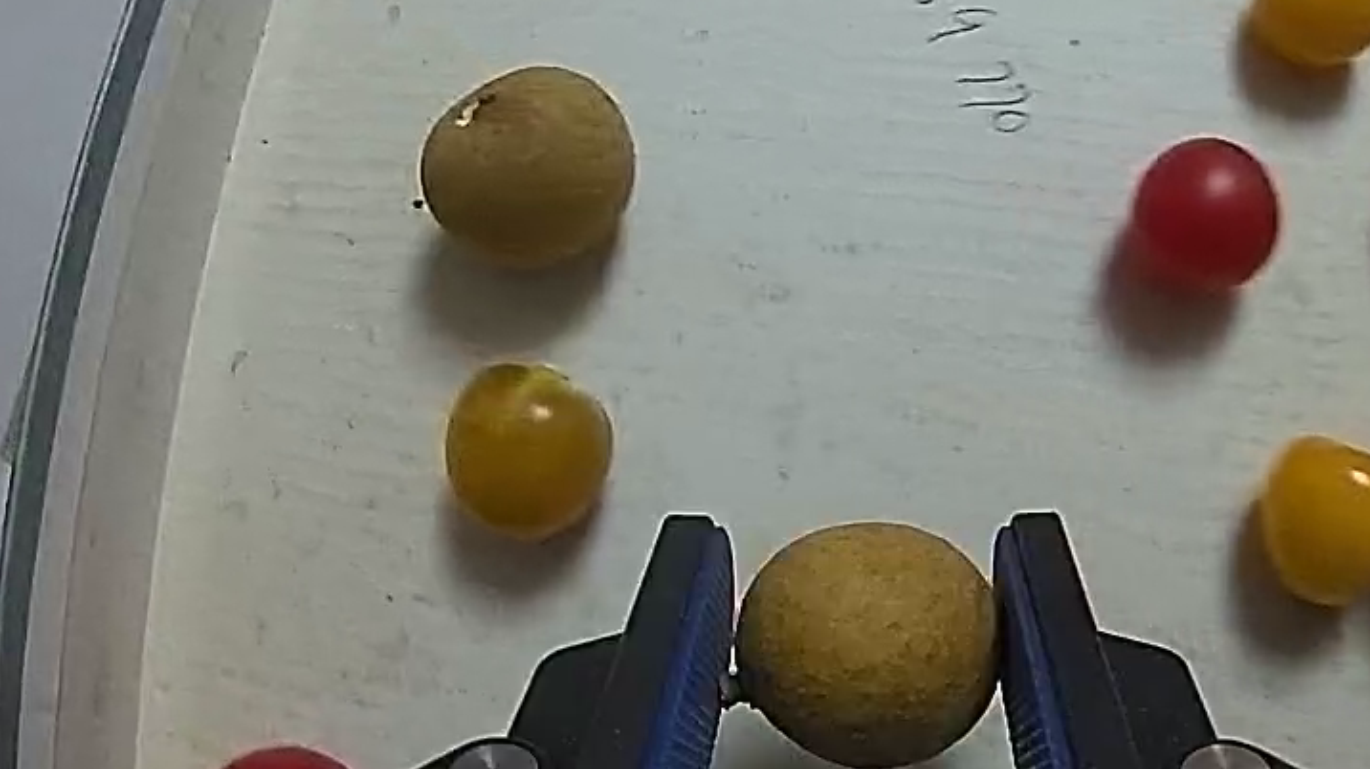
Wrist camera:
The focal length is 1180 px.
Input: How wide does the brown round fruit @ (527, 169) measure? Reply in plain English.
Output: My estimate is 0.028 meters.
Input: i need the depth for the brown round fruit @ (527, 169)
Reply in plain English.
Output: It's roughly 0.142 meters from the lens.
